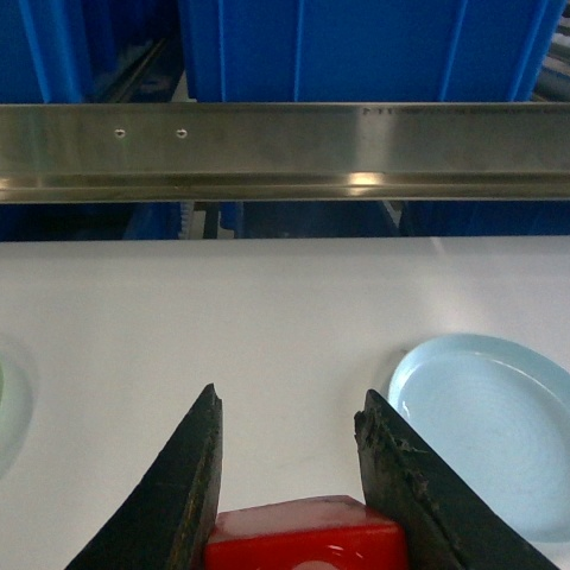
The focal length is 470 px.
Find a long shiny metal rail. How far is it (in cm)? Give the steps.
Location: (238, 152)
Opposite edges: (237, 103), (237, 199)
Size in pixels = 199 - 103 = 96 px
Real size ~ 8.9 cm
Depth = focal length * real size / size in pixels = 470 * 8.9 / 96 = 43.6 cm
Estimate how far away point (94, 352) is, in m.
0.461
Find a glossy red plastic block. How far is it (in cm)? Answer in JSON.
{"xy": [306, 537], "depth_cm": 7.1}
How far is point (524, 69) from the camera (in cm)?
39.3
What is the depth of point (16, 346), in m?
0.466
